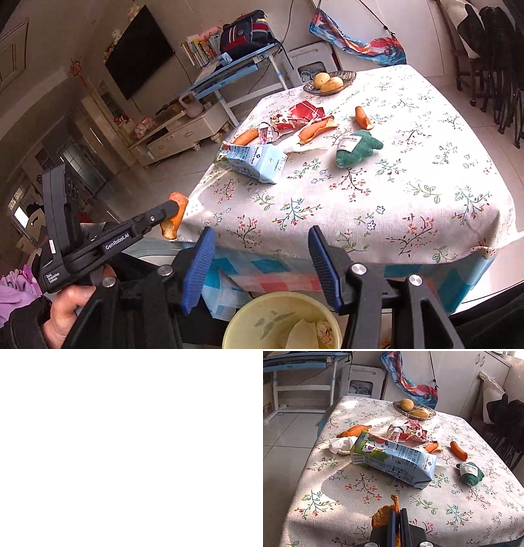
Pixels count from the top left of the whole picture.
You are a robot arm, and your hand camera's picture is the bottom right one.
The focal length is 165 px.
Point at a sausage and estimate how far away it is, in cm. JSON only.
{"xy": [459, 450], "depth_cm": 36.7}
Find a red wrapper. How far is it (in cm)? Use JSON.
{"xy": [408, 431], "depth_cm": 30.1}
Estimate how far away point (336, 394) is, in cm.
127.8
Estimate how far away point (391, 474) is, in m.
0.248
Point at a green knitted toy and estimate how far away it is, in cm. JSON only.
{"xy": [470, 473], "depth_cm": 28.3}
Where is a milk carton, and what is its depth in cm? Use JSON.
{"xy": [395, 459], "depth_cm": 22.4}
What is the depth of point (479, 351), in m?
1.043
